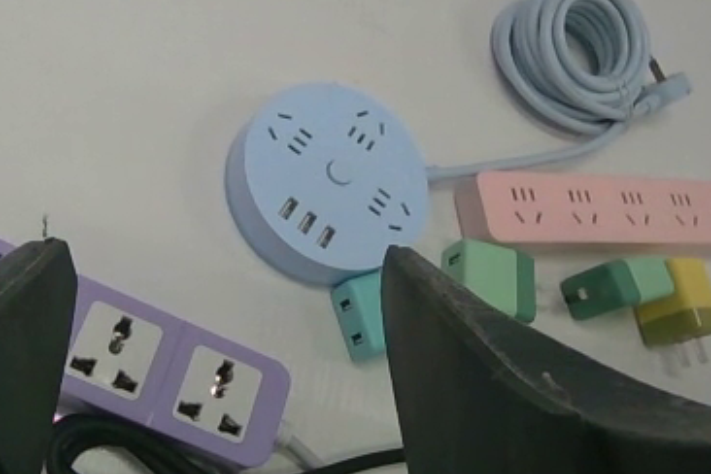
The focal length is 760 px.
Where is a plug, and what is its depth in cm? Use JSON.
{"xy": [500, 272], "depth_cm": 41.4}
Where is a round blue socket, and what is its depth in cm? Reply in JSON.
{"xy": [327, 185], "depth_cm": 39.6}
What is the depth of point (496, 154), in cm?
48.3
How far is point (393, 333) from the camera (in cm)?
13.1
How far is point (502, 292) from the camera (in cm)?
41.0
